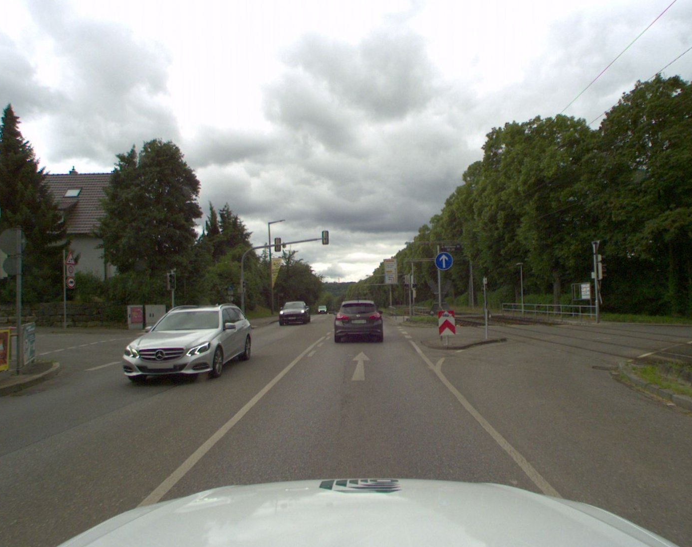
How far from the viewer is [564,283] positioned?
37501mm

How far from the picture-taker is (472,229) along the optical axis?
49.1 m

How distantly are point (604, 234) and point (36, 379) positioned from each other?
2949 centimetres

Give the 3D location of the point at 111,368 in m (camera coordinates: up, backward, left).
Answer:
(-2.33, -11.89, 5.78)

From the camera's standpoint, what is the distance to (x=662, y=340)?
1549cm

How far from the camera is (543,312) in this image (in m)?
36.7

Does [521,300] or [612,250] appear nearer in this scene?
[612,250]

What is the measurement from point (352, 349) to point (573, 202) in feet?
71.4

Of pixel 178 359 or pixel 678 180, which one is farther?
pixel 678 180

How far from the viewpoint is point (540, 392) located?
24.6 feet

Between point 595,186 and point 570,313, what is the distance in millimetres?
8739

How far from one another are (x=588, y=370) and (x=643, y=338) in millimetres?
8204

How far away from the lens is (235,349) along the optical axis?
37.9ft

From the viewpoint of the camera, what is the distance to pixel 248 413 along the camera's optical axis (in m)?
6.60

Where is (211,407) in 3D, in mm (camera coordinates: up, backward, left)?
(-1912, -6901, 1944)

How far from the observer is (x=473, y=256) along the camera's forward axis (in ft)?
160

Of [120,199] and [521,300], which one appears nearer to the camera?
[120,199]

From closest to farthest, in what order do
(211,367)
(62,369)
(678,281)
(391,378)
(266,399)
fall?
1. (266,399)
2. (391,378)
3. (211,367)
4. (62,369)
5. (678,281)

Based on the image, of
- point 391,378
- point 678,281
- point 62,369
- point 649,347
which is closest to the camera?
point 391,378

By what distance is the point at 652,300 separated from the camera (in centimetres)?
3023

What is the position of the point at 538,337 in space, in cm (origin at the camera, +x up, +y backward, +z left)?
(-238, -1796, -725)

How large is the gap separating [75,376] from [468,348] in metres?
10.3

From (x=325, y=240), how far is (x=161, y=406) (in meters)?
26.7
